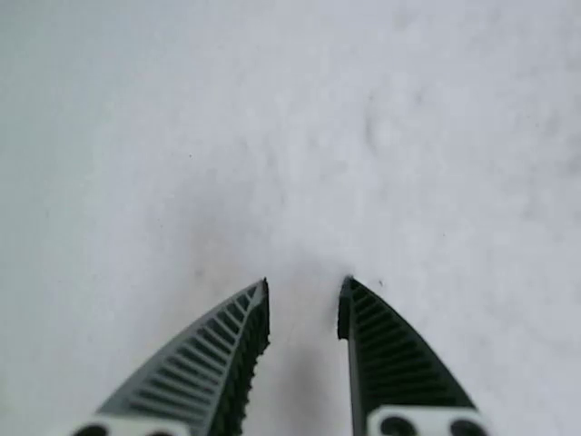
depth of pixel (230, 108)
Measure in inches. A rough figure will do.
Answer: About 7in.
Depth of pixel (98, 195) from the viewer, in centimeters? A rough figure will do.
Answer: About 20cm.
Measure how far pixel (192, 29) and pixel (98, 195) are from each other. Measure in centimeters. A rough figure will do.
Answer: About 9cm.
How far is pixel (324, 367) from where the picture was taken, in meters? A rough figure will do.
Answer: About 0.15m.
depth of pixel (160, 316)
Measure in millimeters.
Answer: About 173mm.
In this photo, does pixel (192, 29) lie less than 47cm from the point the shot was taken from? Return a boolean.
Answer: True
